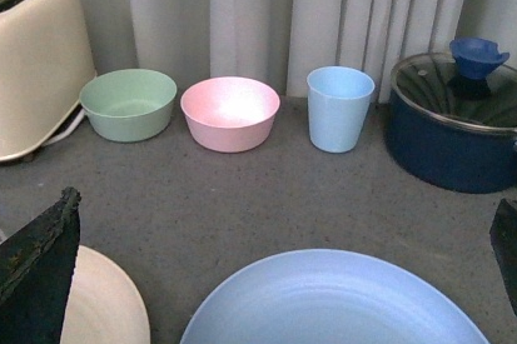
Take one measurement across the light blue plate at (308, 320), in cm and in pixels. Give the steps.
Physical size ≈ 20.6 cm
Edge pixels: (189, 322), (472, 322)
Size in the image = 472 - 189 = 283 px
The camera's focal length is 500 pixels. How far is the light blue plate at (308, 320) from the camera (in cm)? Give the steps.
Depth = focal length × physical size / size in the image = 500 × 20.6 / 283 = 36.4 cm
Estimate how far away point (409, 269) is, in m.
0.439
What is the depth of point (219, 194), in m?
0.518
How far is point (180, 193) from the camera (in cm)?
51.9
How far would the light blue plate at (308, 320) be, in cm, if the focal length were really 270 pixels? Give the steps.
Depth = focal length × physical size / size in the image = 270 × 20.6 / 283 = 19.7 cm
